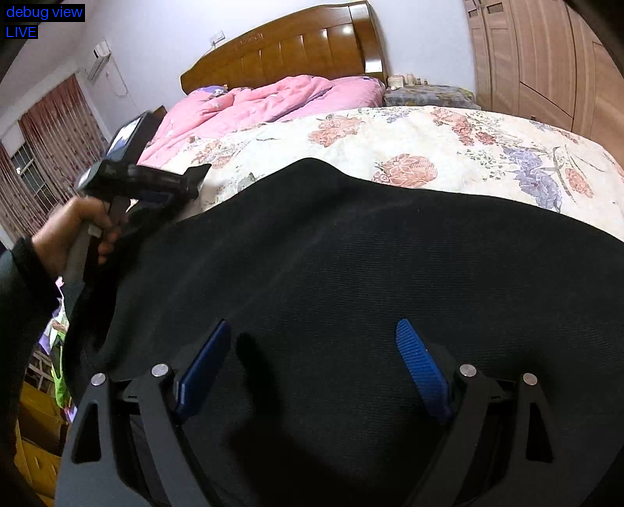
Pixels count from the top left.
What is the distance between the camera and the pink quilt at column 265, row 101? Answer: 93.8 cm
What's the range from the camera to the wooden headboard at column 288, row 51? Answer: 119.7 cm
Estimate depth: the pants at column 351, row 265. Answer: 14.6 cm
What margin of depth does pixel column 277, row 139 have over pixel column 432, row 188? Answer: 18.1 cm
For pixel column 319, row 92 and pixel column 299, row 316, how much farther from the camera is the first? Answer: 87.2 cm
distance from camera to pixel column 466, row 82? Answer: 104.9 cm
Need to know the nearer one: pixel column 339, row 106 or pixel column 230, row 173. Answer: pixel column 230, row 173
